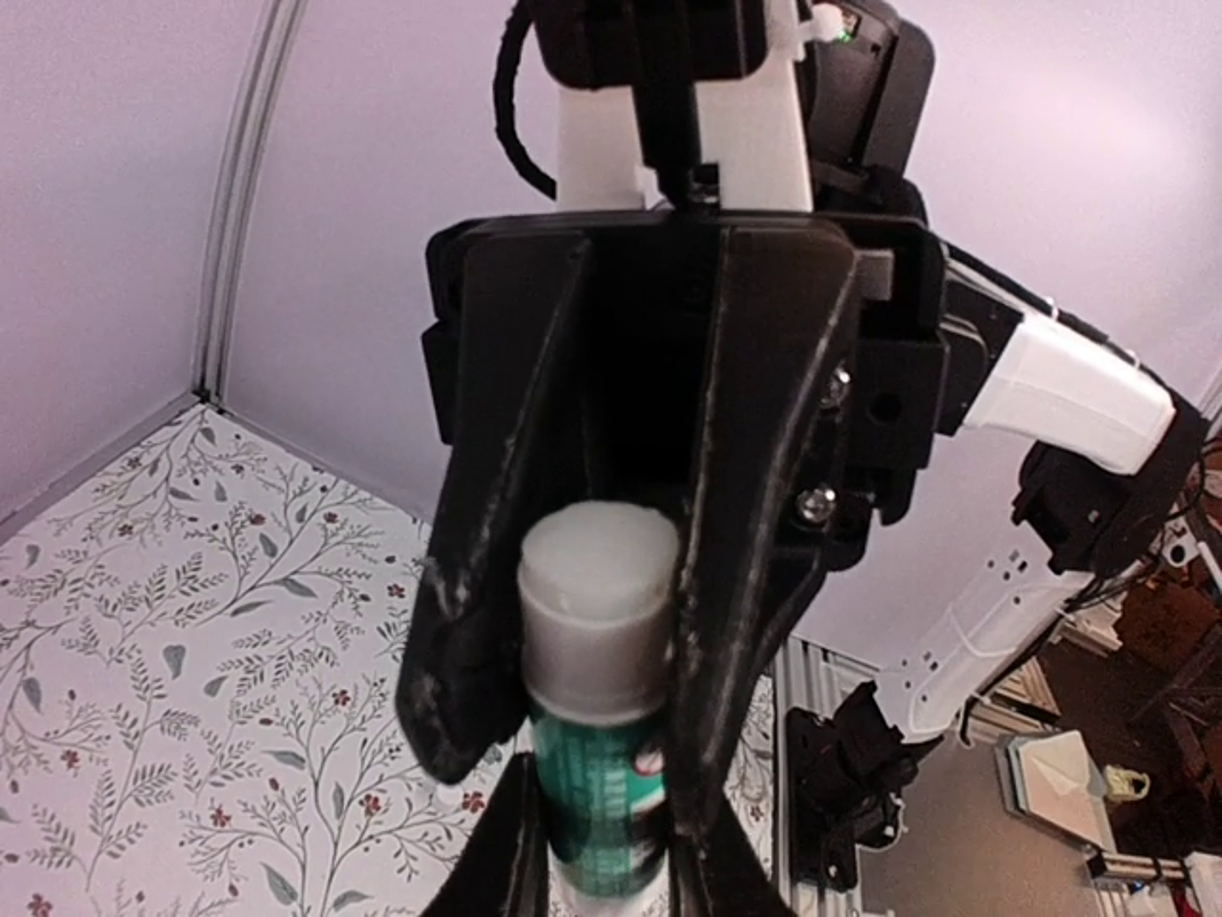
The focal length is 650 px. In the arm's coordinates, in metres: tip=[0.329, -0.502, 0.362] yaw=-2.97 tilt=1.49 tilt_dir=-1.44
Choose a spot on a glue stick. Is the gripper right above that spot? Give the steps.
Glue stick: pixel (596, 572)
Spot straight below the gripper: (607, 779)
Error right in the image ≈ -0.020 m
Error up in the image ≈ -0.006 m, after correcting for the viewing angle (in raw pixels, the point is above the landing spot)
Image right, in the arm's axes = (cos(yaw), sin(yaw)) = (cos(-2.97), sin(-2.97)) = (-0.985, -0.171)
Image up, in the arm's axes = (-sin(yaw), cos(yaw)) = (0.171, -0.985)
Move = error right · image right + error up · image up = -0.020 · (-0.985, -0.171) + (-0.006) · (0.171, -0.985) = (0.019, 0.009) m
Goal = tip + move = (0.329, -0.502) + (0.019, 0.009) = (0.348, -0.493) m
Length of the move = √(0.019² + 0.009²) = 0.021 m
Lined up (within 0.02 m)? 0.021 ≥ 0.02, so no
